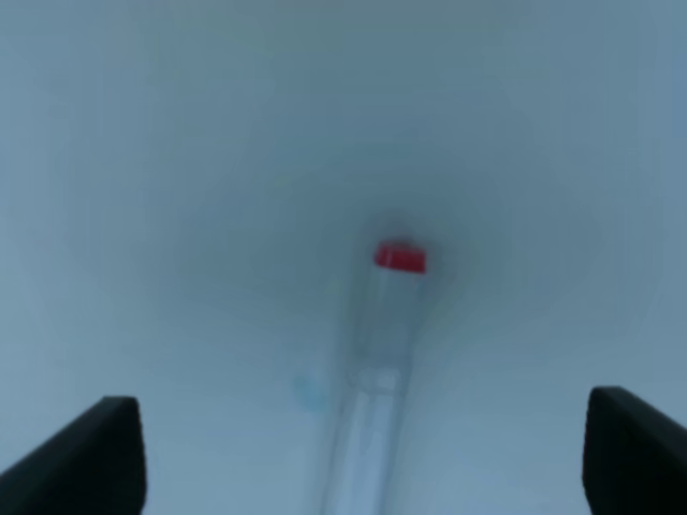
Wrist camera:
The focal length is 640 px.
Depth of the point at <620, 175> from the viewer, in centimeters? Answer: Looks like 18.6 cm.
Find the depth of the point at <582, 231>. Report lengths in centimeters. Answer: Depth: 18.8 cm.
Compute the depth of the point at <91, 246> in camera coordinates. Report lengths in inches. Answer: Maybe 6.8 in.
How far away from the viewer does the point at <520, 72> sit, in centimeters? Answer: The depth is 17.8 cm.
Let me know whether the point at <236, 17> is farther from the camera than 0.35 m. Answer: no
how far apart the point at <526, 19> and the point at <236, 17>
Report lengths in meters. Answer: The distance is about 0.077 m.
